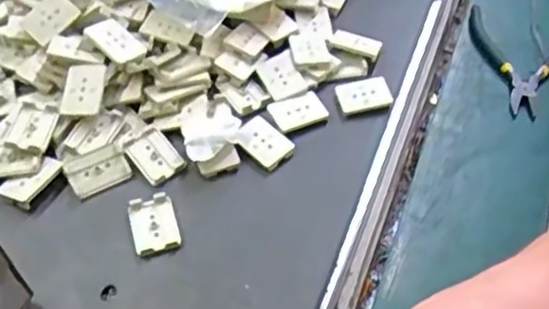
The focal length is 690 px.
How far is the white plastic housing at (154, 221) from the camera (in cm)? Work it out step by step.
Opposite edges: (138, 198), (154, 256)
Actual size ≈ 3.8 cm
Apparent size = √((154 − 138)² + (256 − 198)²) = 60 px
Distance = focal length × actual size ÷ apparent size = 690 × 3.8 ÷ 60 = 43.7 cm
